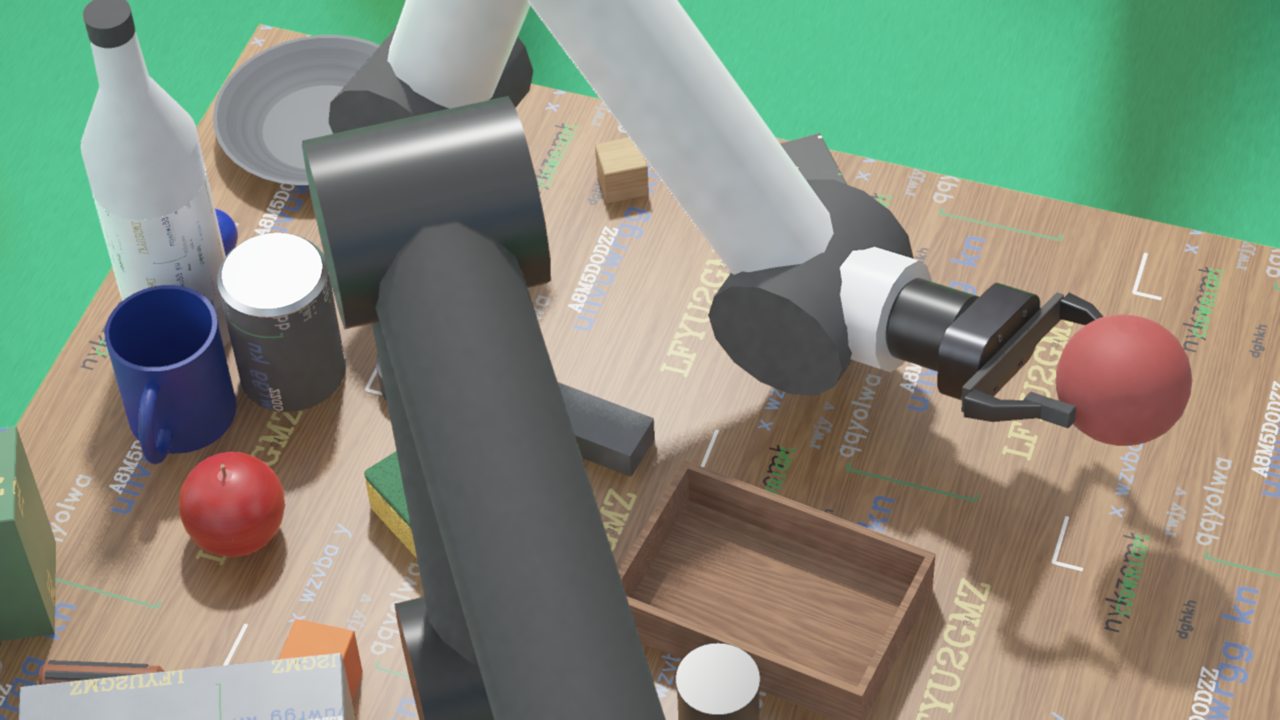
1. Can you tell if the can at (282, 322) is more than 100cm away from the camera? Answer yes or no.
Yes
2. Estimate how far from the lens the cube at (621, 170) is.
199cm
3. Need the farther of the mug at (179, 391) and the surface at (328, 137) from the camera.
The mug at (179, 391)
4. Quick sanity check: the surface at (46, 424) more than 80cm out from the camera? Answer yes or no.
Yes
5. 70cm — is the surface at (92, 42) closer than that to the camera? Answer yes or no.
No
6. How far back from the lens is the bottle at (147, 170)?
178cm
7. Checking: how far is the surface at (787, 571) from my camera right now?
179cm
